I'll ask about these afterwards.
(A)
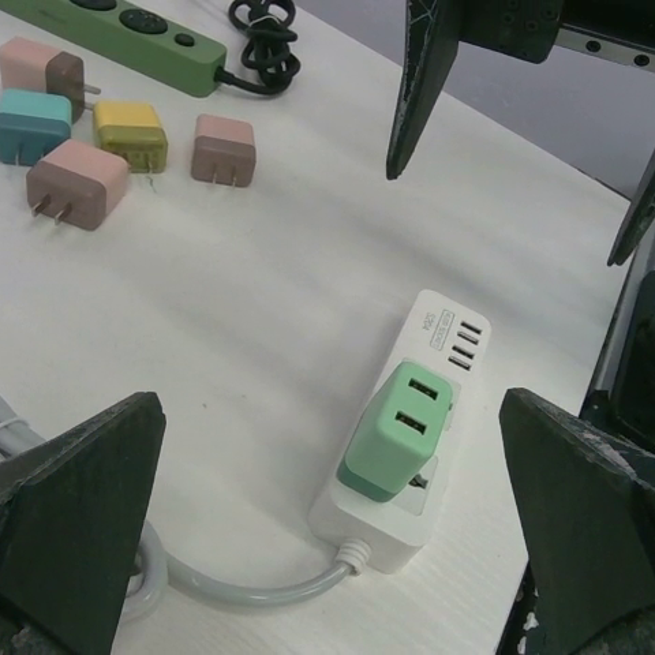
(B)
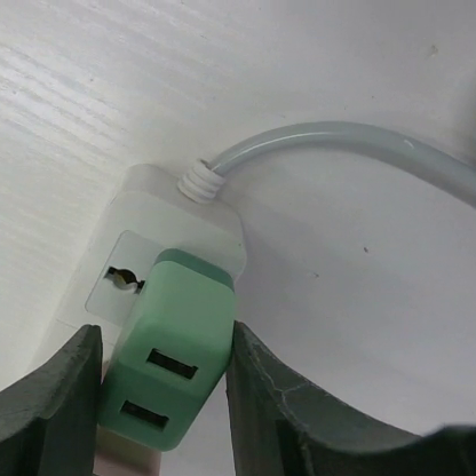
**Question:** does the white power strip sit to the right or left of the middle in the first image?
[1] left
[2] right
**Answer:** 2

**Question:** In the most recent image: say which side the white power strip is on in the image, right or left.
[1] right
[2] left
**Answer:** 2

